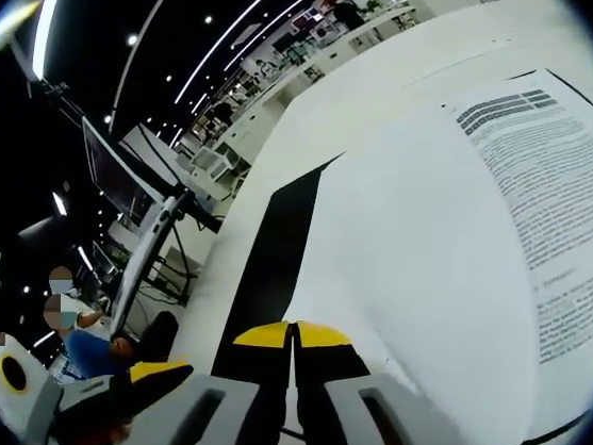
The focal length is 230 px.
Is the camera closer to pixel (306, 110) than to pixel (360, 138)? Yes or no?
no
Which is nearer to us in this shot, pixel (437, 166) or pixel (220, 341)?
Pixel (437, 166) is the nearer one.
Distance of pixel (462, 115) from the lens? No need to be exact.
It's roughly 16 centimeters from the lens.
